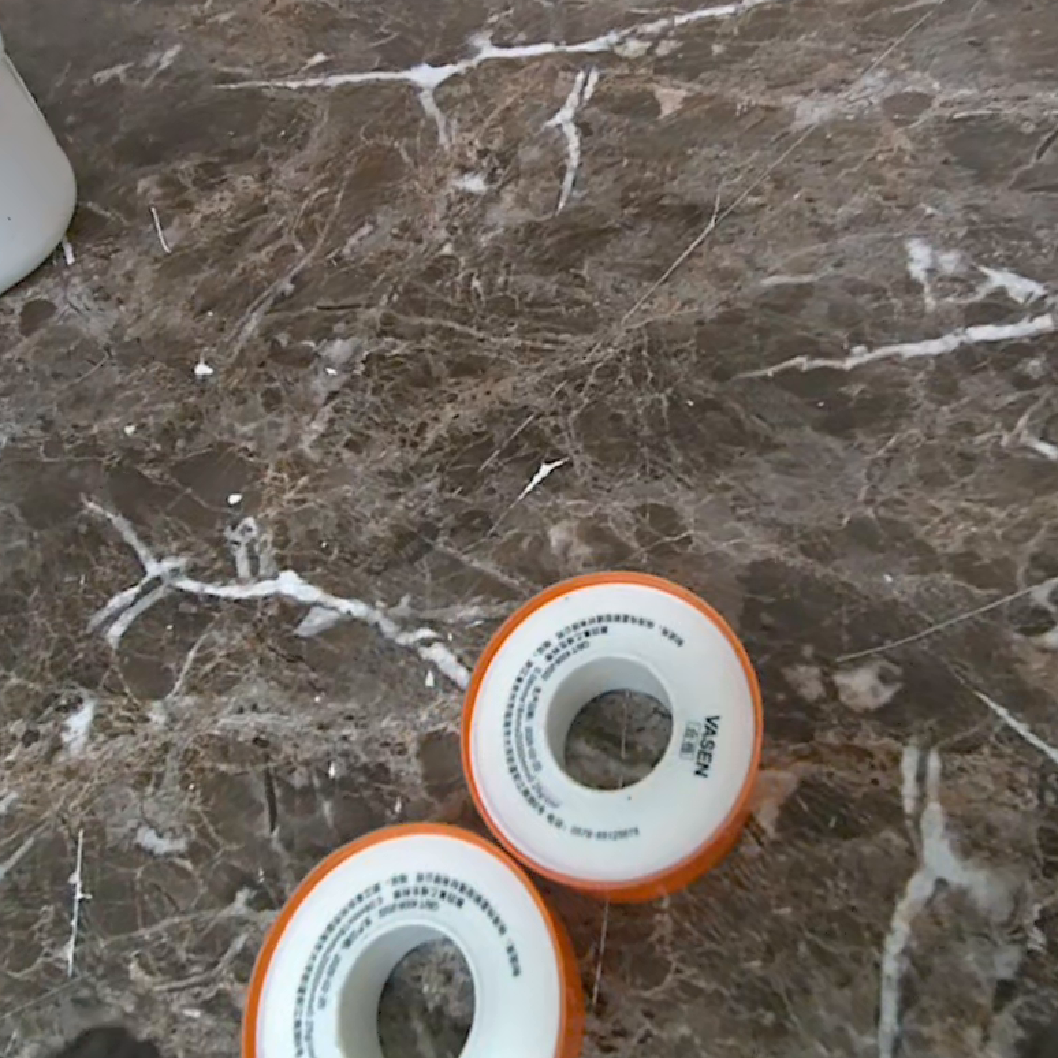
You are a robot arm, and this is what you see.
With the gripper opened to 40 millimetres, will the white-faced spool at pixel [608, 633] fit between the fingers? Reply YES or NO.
NO
